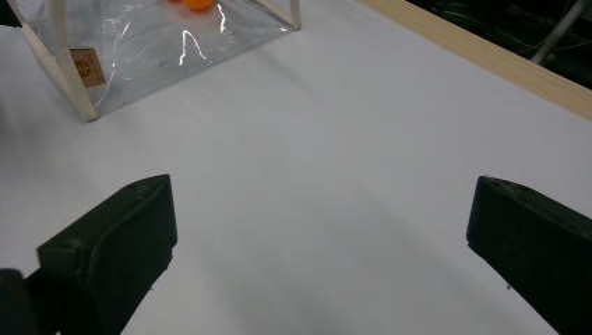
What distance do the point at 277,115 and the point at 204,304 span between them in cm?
16.6

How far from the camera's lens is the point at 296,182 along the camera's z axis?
0.770 ft

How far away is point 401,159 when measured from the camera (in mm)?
250

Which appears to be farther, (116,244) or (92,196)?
(92,196)

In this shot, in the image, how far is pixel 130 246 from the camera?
2.55 inches

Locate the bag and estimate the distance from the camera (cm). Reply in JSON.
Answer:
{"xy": [168, 48], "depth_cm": 33.3}

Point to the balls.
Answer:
[194, 3]

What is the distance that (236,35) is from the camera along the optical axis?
1.156ft

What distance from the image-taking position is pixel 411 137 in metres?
0.265

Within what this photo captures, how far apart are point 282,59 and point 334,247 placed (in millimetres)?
214

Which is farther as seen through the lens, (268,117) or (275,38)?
(275,38)

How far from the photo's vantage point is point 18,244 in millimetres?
200

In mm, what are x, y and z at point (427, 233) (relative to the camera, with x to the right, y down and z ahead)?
(93, 47, 212)

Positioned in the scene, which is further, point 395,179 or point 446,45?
point 446,45

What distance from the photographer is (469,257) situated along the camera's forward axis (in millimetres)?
203

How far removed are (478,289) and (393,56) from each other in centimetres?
24.8

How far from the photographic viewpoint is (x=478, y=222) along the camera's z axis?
84 millimetres

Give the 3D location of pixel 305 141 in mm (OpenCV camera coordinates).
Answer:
(8, -22, 259)

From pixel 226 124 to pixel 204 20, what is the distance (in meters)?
0.183

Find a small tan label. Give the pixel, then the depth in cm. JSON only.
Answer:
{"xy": [83, 67], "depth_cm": 25.0}
